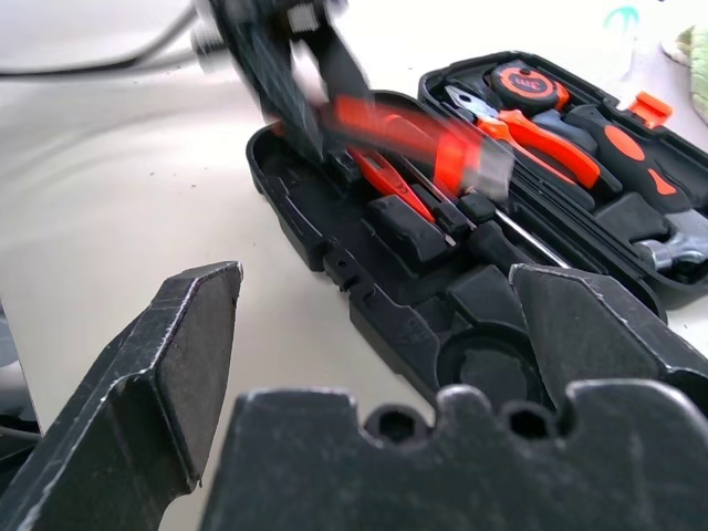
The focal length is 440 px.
**Question:** Depth estimate for pixel (608, 139), please. Use centimeters. Answer in JSON.
**Answer:** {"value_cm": 30.0}

**Question:** Depth estimate for pixel (545, 231), please. Use centimeters. Answer in JSON.
**Answer:** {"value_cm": 25.1}

**Question:** Depth estimate for pixel (476, 115), please. Use centimeters. Answer in JSON.
**Answer:** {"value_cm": 31.3}

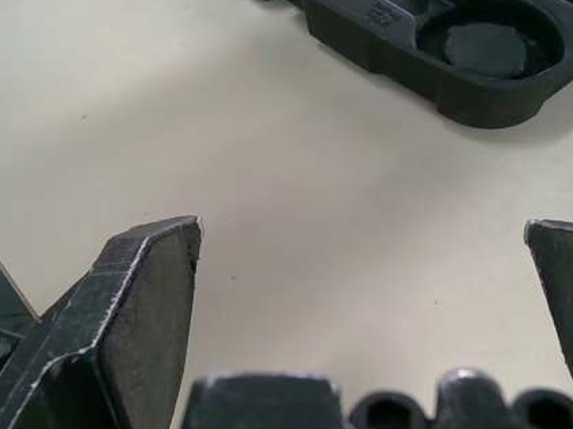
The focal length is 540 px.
**Question:** Depth estimate for pixel (310, 80), please. Use centimeters. Answer in JSON.
**Answer:** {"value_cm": 22.2}

**Question:** Depth estimate for pixel (507, 134), please. Use centimeters. Answer in JSON.
**Answer:** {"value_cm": 19.8}

**Question:** Depth estimate for pixel (514, 11), please. Use centimeters. Answer in JSON.
**Answer:** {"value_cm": 21.6}

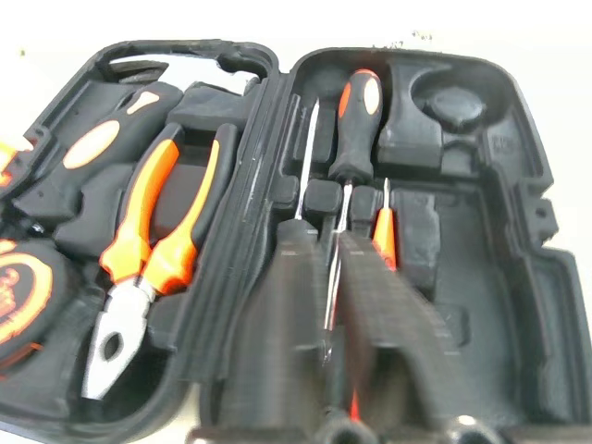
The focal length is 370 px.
**Question:** Depth estimate for pixel (378, 86), please. Use centimeters. Answer in JSON.
**Answer:** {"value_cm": 21.9}

**Question:** Depth estimate for pixel (311, 64), please. Use centimeters. Answer in JSON.
**Answer:** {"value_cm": 22.7}

**Question:** Depth estimate for pixel (414, 40), please. Use centimeters. Answer in JSON.
**Answer:** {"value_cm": 24.9}

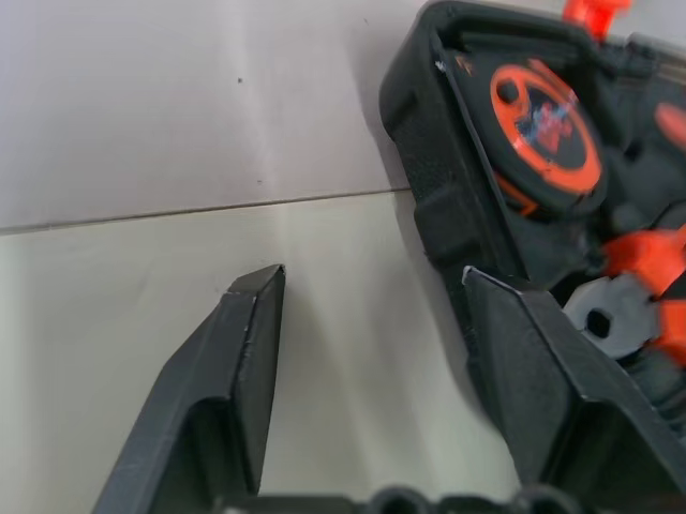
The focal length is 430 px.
**Question:** Depth estimate for pixel (402, 339), please. Use centimeters. Answer in JSON.
**Answer:** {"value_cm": 11.3}

**Question:** Depth estimate for pixel (72, 449), please. Use centimeters. Answer in JSON.
**Answer:** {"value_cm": 7.7}

**Question:** Depth estimate for pixel (202, 58), please. Use centimeters. Answer in JSON.
**Answer:** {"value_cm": 11.0}

